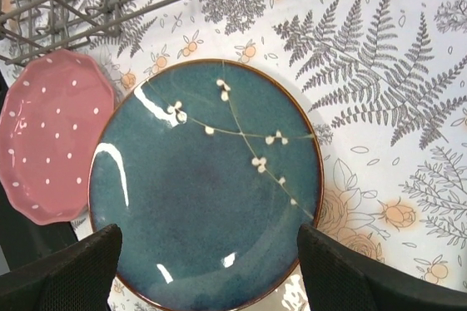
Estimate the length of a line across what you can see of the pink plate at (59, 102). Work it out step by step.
Actual size ≈ 19.3 cm
Edges: (27, 216), (73, 52)
Size in the image = √((73 - 27)² + (216 - 52)²) = 170 px
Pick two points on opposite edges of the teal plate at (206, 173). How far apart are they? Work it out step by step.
Actual size ≈ 21.0 cm
Edges: (151, 302), (259, 71)
Size in the image = √((259 - 151)² + (302 - 71)²) = 255 px
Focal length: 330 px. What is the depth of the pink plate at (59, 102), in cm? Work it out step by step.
Depth = focal length × actual size / size in the image = 330 × 19.3 / 170 = 37.5 cm
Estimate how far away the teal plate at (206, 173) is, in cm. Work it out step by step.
Depth = focal length × actual size / size in the image = 330 × 21.0 / 255 = 27.2 cm
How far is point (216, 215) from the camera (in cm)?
28.3
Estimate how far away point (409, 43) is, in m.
0.237
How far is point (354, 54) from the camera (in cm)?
25.3
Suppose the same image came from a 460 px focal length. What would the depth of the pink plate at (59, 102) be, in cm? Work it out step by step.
Depth = focal length × actual size / size in the image = 460 × 19.3 / 170 = 52.2 cm
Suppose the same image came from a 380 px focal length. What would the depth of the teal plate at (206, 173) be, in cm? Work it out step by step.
Depth = focal length × actual size / size in the image = 380 × 21.0 / 255 = 31.3 cm
